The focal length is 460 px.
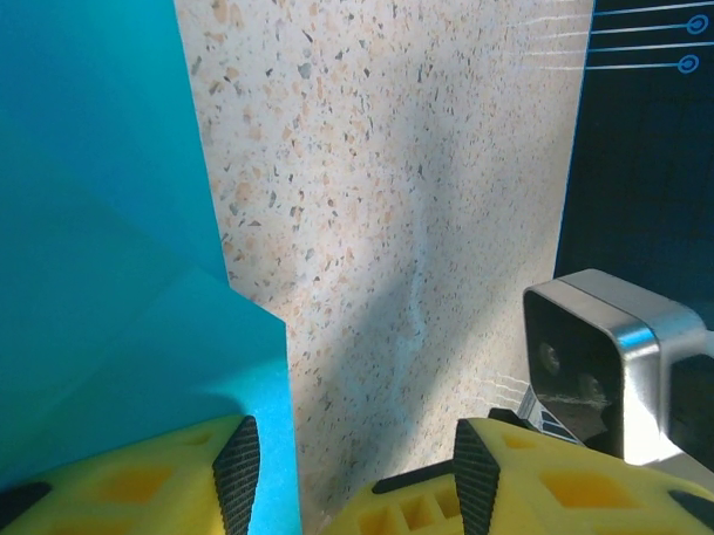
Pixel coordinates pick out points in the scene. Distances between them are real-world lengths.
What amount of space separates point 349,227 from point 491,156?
0.14 m

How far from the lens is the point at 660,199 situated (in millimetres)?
521

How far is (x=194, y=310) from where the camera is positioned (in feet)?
0.26

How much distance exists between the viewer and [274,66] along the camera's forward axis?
0.310 ft

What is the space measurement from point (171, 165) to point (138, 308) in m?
0.02

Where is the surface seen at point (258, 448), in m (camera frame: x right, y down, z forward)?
(-0.021, 0.038, 0.094)

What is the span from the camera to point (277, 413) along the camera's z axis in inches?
4.09

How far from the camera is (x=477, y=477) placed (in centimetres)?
7.7

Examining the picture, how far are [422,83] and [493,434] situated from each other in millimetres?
119

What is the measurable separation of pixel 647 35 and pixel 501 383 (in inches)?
16.13

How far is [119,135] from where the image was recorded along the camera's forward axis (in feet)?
0.22

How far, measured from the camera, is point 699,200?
0.50 m

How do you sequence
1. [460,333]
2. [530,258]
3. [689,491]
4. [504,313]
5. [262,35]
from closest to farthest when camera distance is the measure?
1. [689,491]
2. [262,35]
3. [460,333]
4. [504,313]
5. [530,258]

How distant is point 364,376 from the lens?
15.6cm

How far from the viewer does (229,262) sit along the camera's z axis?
9.3cm

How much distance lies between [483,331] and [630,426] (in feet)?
0.60

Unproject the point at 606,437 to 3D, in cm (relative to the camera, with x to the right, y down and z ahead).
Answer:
(6.6, 4.5, 12.0)

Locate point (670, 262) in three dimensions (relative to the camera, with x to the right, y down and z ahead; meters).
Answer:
(0.364, -0.005, 0.532)

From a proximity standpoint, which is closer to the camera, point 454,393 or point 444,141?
point 444,141

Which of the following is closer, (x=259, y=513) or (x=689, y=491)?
(x=689, y=491)

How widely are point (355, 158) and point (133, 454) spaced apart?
8.9cm

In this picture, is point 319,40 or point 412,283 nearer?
point 319,40

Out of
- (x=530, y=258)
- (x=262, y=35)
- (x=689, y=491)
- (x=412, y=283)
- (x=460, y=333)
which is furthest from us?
(x=530, y=258)
